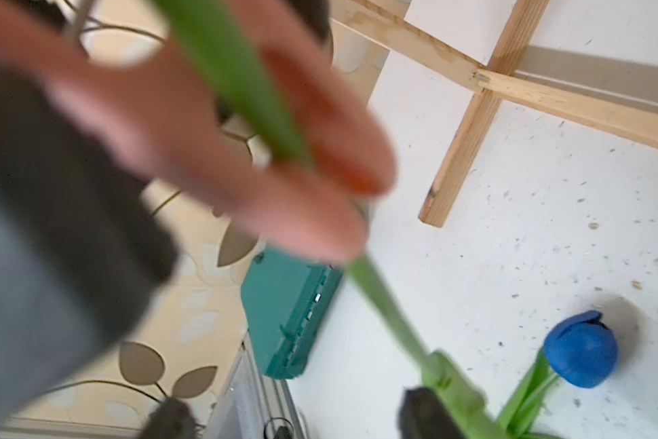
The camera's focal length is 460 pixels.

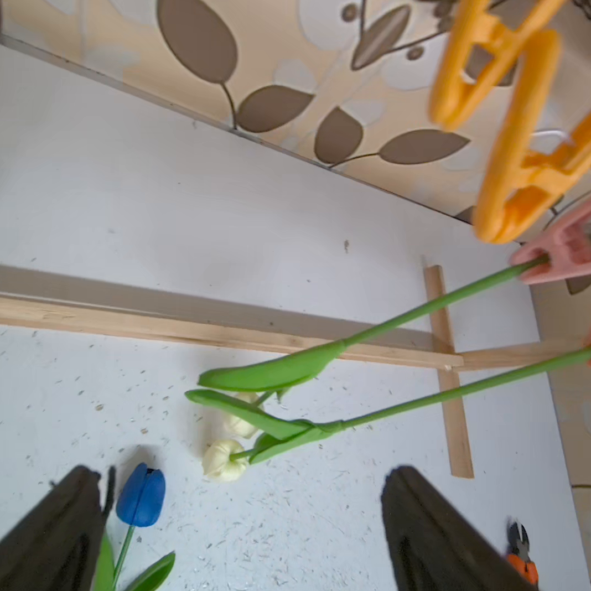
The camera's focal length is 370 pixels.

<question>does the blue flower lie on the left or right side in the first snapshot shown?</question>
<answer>right</answer>
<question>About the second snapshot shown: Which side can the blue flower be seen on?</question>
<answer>left</answer>
